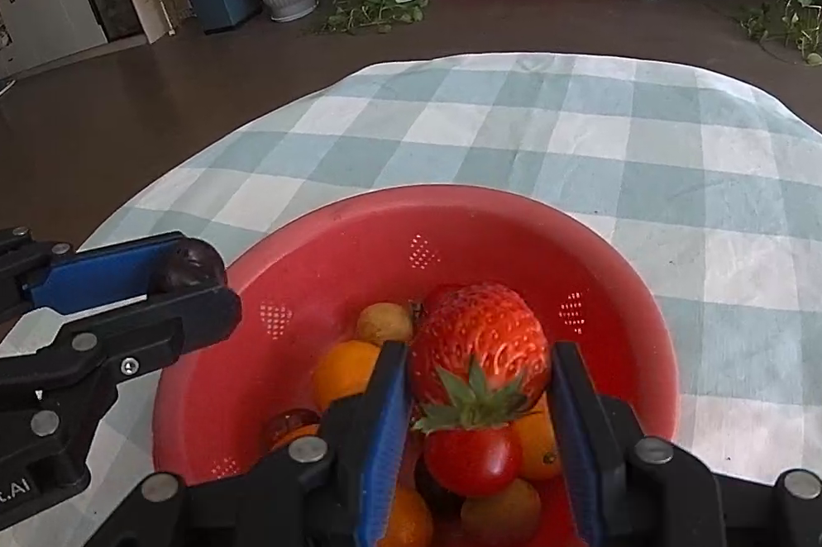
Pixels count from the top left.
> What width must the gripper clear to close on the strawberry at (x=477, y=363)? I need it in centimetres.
3
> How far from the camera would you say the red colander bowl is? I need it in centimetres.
24
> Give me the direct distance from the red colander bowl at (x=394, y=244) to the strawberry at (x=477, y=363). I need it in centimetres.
15
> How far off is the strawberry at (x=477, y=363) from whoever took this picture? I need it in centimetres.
10
